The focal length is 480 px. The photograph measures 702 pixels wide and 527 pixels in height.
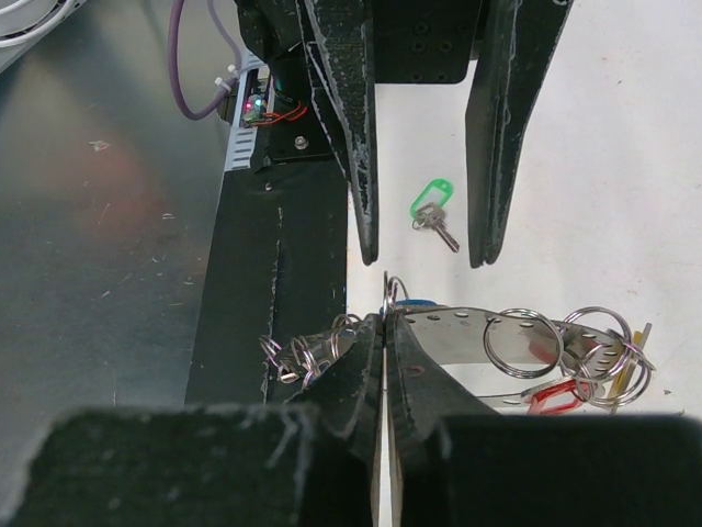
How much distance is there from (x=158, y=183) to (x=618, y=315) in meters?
0.441

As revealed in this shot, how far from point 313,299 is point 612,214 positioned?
0.862ft

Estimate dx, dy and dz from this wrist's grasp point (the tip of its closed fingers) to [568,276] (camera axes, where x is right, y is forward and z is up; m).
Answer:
(0.163, 0.217, 0.009)

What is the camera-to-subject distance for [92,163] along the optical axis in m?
0.528

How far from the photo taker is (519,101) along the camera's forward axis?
0.128 metres

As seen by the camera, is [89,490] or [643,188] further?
[643,188]

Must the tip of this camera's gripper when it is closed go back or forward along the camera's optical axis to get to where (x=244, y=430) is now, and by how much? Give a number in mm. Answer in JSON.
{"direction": "back", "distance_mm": 116}

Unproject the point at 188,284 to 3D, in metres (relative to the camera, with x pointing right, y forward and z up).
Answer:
(-0.143, 0.433, -0.019)

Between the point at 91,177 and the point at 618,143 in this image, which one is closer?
the point at 618,143

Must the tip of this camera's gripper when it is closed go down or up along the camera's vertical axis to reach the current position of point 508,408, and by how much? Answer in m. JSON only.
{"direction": "down", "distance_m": 0.085}

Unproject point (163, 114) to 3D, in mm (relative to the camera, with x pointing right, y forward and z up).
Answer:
(-206, 543, 165)

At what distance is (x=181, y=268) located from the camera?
44.3 centimetres

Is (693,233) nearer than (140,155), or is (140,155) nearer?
(693,233)

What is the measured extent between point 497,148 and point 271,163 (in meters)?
0.374

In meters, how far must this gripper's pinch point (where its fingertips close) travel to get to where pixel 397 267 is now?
0.254

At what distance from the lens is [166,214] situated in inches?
18.73

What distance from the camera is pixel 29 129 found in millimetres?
573

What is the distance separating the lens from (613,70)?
455 millimetres

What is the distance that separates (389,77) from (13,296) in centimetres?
44.7

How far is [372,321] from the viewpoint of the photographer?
135 millimetres

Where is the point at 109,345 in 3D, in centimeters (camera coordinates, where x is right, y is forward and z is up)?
(-20.6, 42.1, -7.0)

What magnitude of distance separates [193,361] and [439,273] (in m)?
0.214

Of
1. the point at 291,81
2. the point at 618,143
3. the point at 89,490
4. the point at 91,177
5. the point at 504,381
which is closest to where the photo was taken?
the point at 89,490

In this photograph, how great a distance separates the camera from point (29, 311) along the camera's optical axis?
1.491 ft

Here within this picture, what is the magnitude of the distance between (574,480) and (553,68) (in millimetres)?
527

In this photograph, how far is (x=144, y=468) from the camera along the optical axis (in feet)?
0.104

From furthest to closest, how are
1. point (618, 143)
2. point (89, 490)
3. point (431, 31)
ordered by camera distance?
1. point (618, 143)
2. point (431, 31)
3. point (89, 490)
